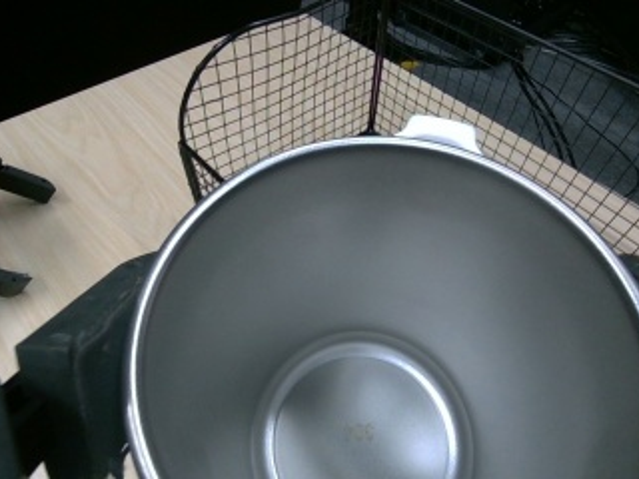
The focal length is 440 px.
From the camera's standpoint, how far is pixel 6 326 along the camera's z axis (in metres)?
0.329

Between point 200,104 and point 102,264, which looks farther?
point 200,104

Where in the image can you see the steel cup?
[398, 320]

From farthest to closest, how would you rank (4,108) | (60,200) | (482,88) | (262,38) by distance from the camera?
(482,88)
(4,108)
(262,38)
(60,200)

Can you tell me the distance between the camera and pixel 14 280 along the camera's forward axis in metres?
0.328

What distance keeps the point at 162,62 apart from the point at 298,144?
22.2 cm

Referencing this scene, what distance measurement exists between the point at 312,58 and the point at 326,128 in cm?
15.1

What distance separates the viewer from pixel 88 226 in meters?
0.387

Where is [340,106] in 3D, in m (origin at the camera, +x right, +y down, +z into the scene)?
(0.024, -0.150, 0.489)

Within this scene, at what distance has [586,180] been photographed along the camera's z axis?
1.375 ft

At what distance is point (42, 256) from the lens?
36.8 centimetres

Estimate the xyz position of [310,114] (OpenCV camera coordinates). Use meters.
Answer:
(-0.009, -0.138, 0.482)

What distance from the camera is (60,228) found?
1.263 ft

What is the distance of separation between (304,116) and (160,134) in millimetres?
152

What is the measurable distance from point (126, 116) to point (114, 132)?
0.026 meters

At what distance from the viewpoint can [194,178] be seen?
1.071ft

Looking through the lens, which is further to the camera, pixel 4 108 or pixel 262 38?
pixel 4 108

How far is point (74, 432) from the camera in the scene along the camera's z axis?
2.37 inches
